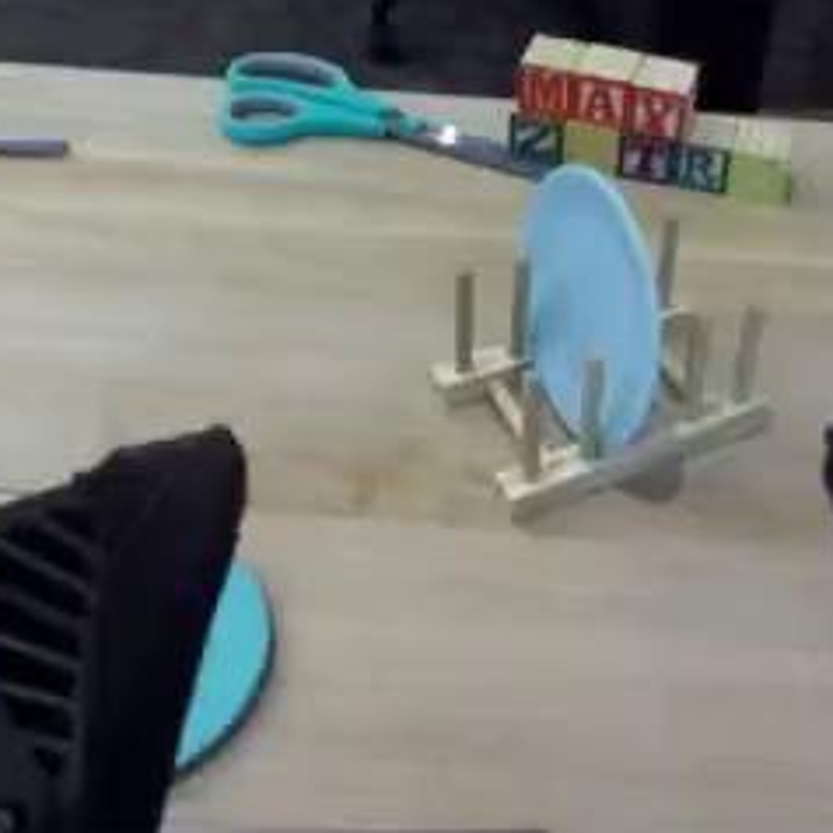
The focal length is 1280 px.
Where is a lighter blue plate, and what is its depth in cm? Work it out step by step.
Location: (236, 659)
Edges: (210, 754), (258, 579)
Apparent size = sqrt((258 - 210)^2 + (754 - 579)^2) = 181 px
Actual size ≈ 6.9 cm
Distance = focal length * actual size / apparent size = 1280 * 6.9 / 181 = 48.8 cm
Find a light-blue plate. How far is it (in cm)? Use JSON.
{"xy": [593, 292], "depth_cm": 50.6}
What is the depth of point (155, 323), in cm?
60.0
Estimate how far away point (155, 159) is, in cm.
69.1
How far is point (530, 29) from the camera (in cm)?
248.7
